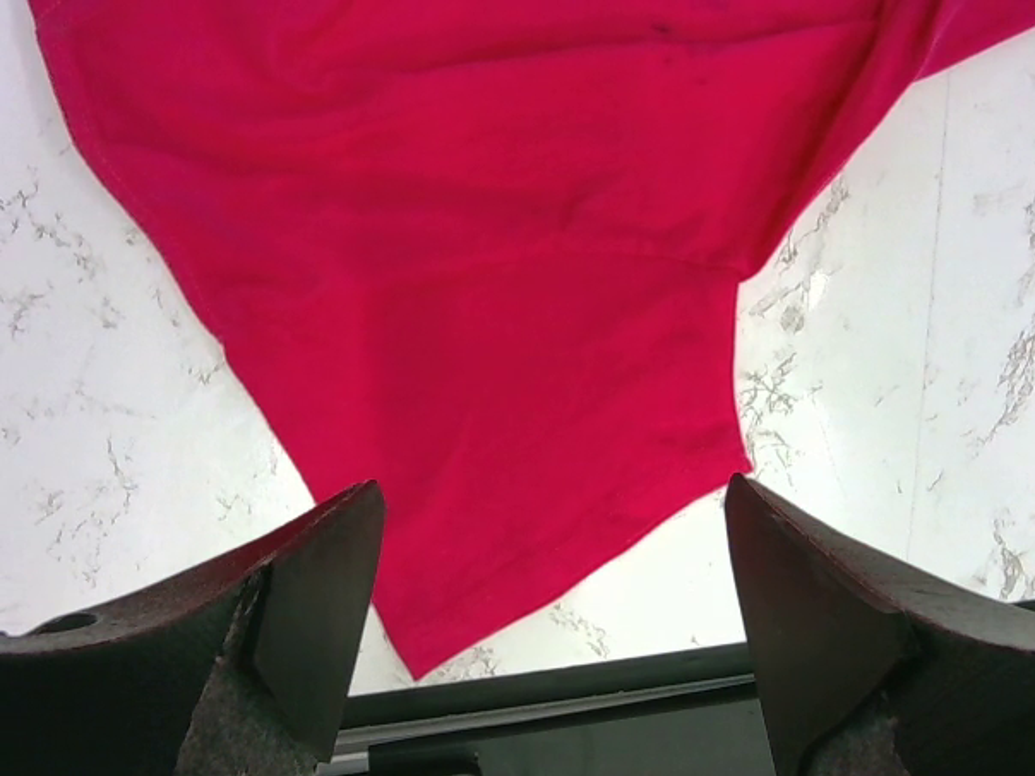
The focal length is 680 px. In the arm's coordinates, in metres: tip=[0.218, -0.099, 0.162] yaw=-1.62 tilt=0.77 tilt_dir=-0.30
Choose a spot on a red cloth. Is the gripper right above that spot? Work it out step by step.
Red cloth: at (463, 230)
Spot straight below the gripper: (476, 411)
Offset right in the image ≈ -0.004 m
Offset up in the image ≈ 0.077 m
Image right, in the arm's axes = (cos(yaw), sin(yaw)) = (cos(-1.62), sin(-1.62)) = (-0.049, -0.999)
Image up, in the arm's axes = (-sin(yaw), cos(yaw)) = (0.999, -0.049)
Move = offset right · image right + offset up · image up = -0.004 · (-0.049, -0.999) + 0.077 · (0.999, -0.049) = (0.077, 0.000) m
New position = tip + move = (0.218, -0.099) + (0.077, 0.000) = (0.295, -0.099) m
Length of the move = √(0.077² + 0.000²) = 0.077 m
Lined up (within 0.02 m)? 0.077 ≥ 0.02, so no
